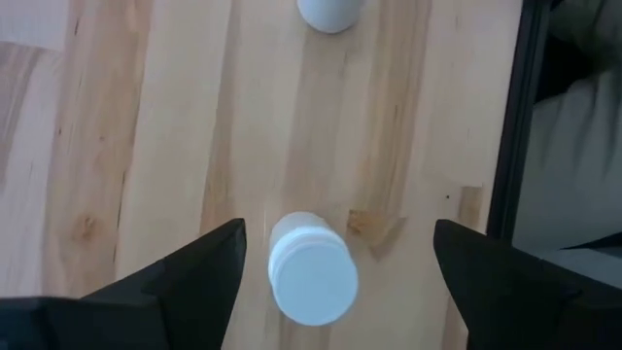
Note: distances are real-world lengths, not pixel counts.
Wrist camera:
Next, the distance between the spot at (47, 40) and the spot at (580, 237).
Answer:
about 61.5 cm
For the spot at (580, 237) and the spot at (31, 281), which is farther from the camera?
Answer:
the spot at (580, 237)
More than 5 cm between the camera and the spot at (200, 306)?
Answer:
yes
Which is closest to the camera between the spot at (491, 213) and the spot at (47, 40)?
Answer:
the spot at (47, 40)
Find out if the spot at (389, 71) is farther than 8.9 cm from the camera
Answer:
yes
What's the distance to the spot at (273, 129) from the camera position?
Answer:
about 19.5 cm
